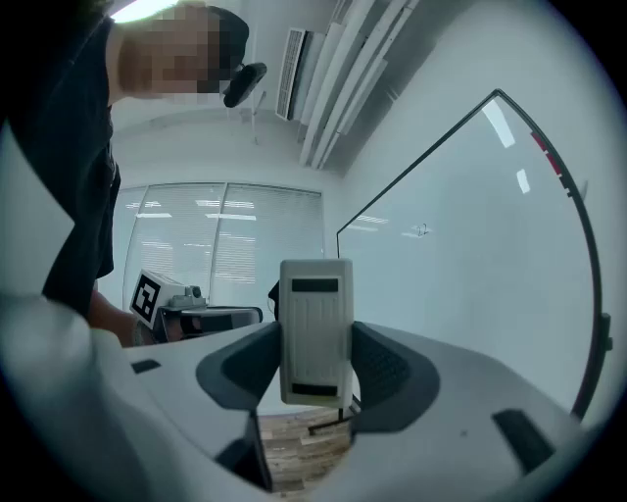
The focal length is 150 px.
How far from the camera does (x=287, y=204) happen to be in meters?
1.62

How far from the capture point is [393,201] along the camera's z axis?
631mm

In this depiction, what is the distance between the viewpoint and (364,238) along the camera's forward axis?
33.93 inches

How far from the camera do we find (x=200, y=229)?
4.316 feet

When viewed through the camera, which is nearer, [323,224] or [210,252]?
[210,252]

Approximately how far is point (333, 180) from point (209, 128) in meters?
2.07

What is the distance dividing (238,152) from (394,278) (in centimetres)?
219.2

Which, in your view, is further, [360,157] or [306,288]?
[360,157]

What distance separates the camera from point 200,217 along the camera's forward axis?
1.34 meters

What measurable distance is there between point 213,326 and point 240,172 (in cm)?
191.4

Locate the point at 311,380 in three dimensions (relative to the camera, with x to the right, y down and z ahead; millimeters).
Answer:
(-2, 89, 82)

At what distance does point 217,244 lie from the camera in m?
1.34

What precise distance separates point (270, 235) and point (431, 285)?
4.615ft

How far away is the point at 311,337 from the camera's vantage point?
0.296 feet

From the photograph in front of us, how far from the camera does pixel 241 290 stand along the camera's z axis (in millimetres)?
1323

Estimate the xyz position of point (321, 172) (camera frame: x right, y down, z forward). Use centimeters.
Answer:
(9.8, -104.8, 183.3)

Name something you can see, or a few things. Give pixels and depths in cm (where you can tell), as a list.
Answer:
- board [470, 265]
- white ribbed eraser [315, 328]: 9.2 cm

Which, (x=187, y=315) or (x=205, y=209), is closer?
(x=187, y=315)
